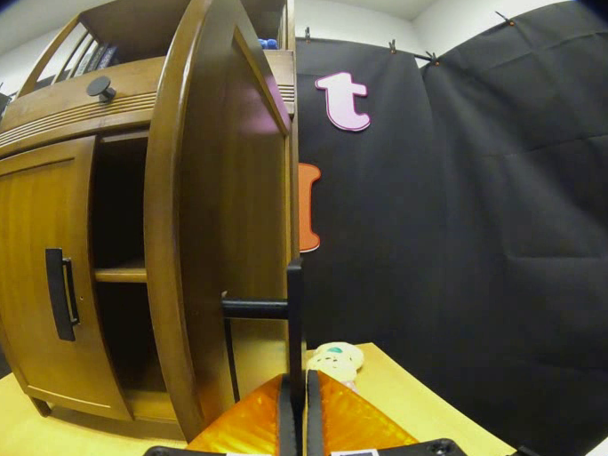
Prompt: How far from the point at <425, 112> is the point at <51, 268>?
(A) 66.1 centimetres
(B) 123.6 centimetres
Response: (B)

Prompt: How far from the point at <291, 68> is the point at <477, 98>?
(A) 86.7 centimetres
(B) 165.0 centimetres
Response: (A)

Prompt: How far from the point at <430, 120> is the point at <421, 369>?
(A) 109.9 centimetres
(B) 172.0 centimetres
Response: (A)

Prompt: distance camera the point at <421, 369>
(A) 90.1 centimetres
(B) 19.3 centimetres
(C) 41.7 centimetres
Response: (A)

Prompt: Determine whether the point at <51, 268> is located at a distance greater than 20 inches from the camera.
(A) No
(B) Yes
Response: (A)

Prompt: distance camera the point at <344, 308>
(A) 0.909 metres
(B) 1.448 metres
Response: (A)

